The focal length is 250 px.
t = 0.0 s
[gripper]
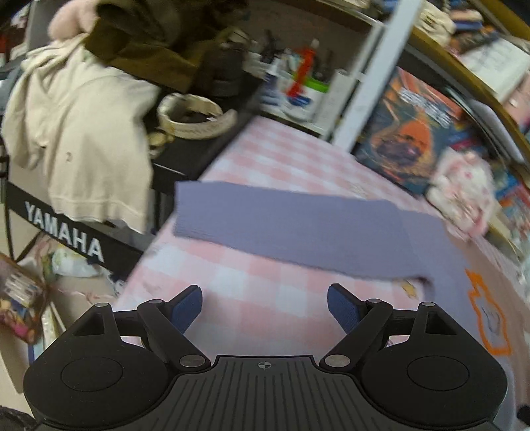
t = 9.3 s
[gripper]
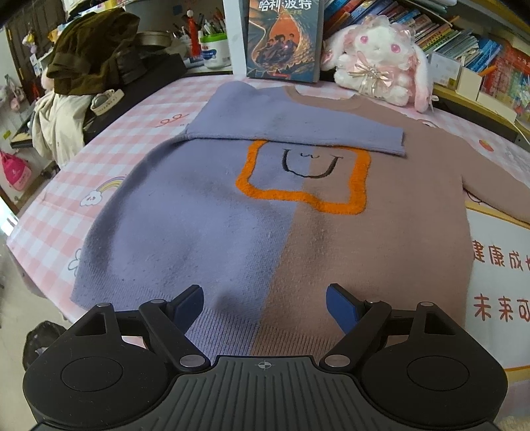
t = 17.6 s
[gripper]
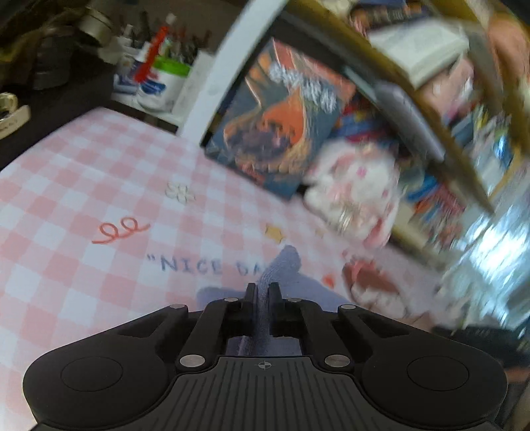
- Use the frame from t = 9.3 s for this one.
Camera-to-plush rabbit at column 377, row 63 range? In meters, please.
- roughly 0.344 m
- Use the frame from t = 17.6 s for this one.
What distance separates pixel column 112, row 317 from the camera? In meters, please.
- roughly 0.146 m
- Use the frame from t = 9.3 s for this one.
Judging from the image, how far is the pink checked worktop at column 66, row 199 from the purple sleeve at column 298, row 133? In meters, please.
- roughly 0.347 m
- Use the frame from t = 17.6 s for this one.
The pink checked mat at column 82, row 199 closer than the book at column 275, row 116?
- yes
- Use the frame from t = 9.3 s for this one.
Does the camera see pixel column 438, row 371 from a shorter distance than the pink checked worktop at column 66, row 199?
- yes
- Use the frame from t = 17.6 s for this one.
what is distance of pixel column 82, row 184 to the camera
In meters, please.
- roughly 0.207 m
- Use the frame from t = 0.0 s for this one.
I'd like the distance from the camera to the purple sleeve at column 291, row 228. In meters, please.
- roughly 0.252 m
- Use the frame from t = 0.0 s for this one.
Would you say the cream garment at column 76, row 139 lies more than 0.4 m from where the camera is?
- no
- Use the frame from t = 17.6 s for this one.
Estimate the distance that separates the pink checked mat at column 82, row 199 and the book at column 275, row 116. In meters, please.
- roughly 0.301 m
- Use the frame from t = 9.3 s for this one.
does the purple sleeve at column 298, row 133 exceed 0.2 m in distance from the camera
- yes
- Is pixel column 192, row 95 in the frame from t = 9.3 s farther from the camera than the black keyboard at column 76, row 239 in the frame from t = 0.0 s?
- no
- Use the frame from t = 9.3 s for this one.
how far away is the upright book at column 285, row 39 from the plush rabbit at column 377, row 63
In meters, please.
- roughly 0.191 m
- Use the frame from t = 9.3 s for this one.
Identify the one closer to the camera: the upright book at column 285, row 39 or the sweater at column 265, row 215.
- the sweater
